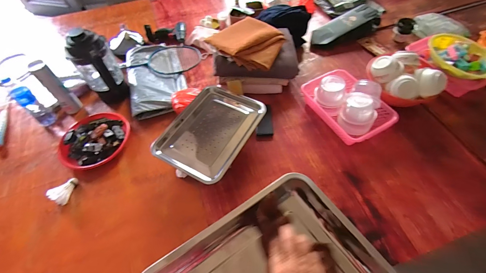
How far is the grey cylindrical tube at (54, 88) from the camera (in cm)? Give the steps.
Edges: (32, 61), (77, 112)
Physical size ≈ 26.2 cm
Size in the image = √((77 - 32)² + (112 - 61)²) = 68 px
Focal length ≈ 240 px
Depth = focal length × physical size / size in the image = 240 × 26.2 / 68 = 92.5 cm
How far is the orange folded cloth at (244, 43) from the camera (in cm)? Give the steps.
Edges: (209, 36), (269, 69)
Physical size ≈ 26.8 cm
Size in the image = √((269 - 209)² + (69 - 36)²) = 68 px
Depth = focal length × physical size / size in the image = 240 × 26.8 / 68 = 94.6 cm
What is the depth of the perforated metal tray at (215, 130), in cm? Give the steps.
Edges: (246, 96), (191, 177)
Physical size ≈ 33.2 cm
Size in the image = √((246 - 191)² + (177 - 96)²) = 98 px
Depth = focal length × physical size / size in the image = 240 × 33.2 / 98 = 81.3 cm
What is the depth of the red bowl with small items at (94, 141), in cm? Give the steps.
Edges: (59, 157), (129, 124)
Physical size ≈ 29.0 cm
Size in the image = √((129 - 59)² + (157 - 124)²) = 77 px
Depth = focal length × physical size / size in the image = 240 × 29.0 / 77 = 90.4 cm
